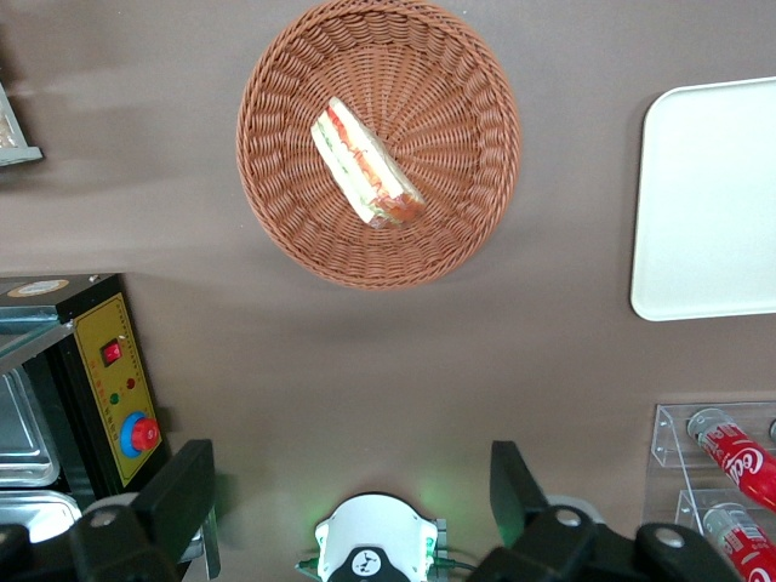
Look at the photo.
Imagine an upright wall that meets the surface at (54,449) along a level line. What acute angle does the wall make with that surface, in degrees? 74
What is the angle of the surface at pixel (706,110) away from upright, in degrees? 89
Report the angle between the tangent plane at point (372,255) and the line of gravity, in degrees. 42
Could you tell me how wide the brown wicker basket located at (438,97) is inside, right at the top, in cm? 27.6
